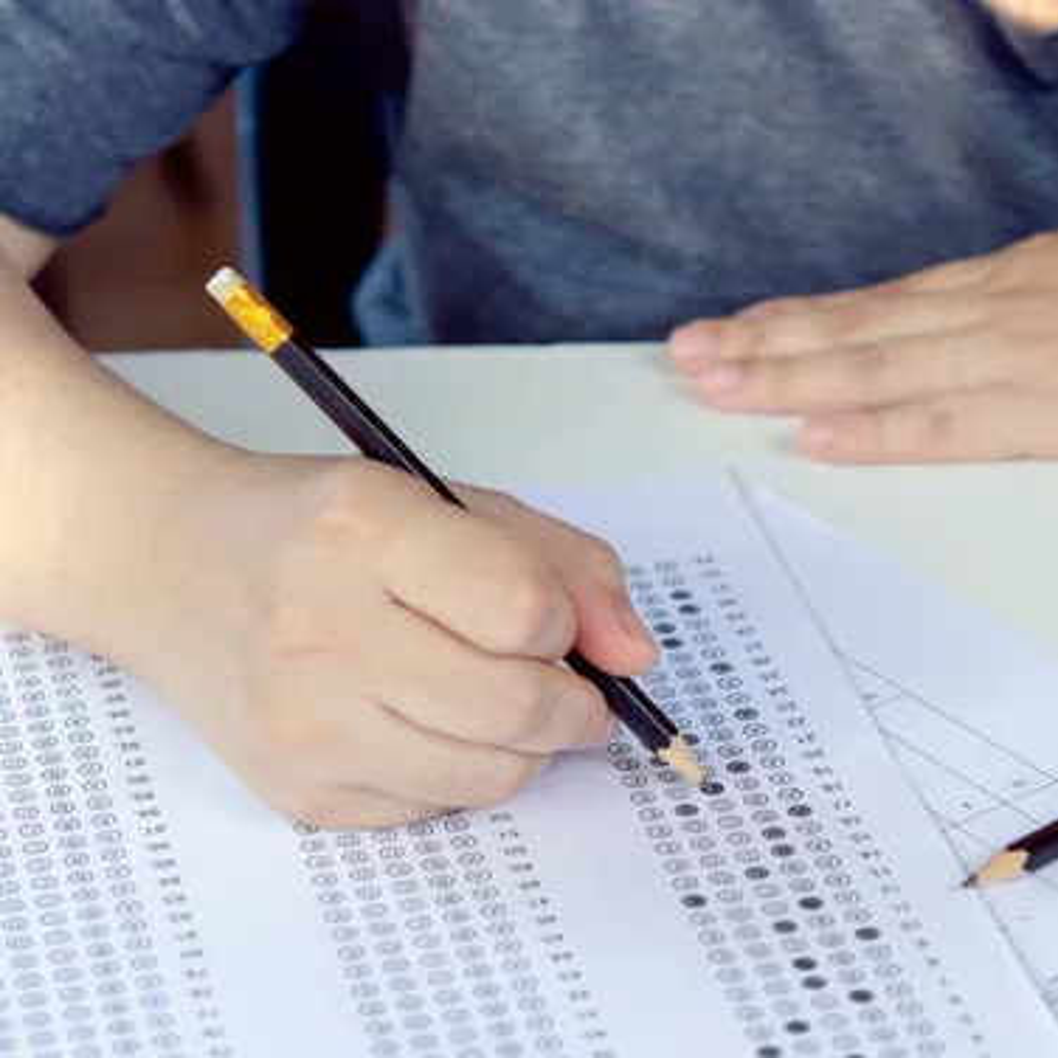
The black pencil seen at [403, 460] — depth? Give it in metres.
About 0.750 metres

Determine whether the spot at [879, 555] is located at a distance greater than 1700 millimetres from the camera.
No

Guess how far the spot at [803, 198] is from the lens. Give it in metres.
About 1.034 metres

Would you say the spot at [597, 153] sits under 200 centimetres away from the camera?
Yes

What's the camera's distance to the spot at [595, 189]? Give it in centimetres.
About 102.3 centimetres

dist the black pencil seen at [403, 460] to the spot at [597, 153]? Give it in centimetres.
About 28.3 centimetres

